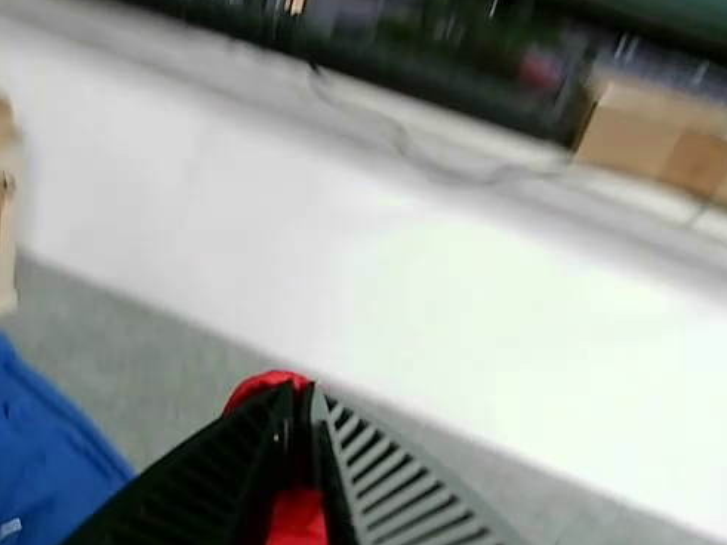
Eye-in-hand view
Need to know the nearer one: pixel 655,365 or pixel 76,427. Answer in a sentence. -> Pixel 655,365 and pixel 76,427 differ in depth, and the closer of them is pixel 76,427.
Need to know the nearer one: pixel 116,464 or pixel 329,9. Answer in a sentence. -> Pixel 116,464 and pixel 329,9 differ in depth, and the closer of them is pixel 116,464.
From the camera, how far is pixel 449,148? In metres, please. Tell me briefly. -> The image puts pixel 449,148 at a depth of 0.52 m.
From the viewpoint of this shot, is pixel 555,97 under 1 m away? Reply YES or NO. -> YES
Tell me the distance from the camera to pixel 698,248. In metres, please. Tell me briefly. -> Pixel 698,248 sits 0.50 m from the camera.
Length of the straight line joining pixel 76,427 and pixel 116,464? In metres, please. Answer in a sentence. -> The real-world distance between pixel 76,427 and pixel 116,464 is approximately 0.04 m.
